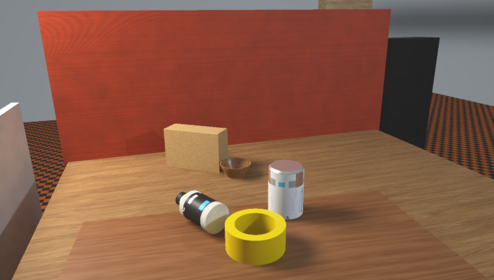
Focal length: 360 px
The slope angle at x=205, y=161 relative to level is 90°.
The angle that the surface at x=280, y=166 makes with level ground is 0°.
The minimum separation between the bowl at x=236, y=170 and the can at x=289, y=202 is 0.16 m.
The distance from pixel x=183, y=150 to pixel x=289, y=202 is 0.40 m.
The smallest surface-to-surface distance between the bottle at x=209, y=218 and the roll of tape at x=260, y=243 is 0.03 m.
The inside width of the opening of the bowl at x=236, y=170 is 0.08 m.
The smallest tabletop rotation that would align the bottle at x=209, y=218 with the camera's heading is 43°.
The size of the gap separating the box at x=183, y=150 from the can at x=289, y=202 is 0.24 m.
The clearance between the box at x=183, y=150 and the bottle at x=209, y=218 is 0.21 m.
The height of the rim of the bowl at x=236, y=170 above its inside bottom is 0.03 m.
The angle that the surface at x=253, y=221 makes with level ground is 90°.
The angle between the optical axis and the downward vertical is 72°.
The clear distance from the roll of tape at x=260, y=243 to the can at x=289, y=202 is 0.05 m.
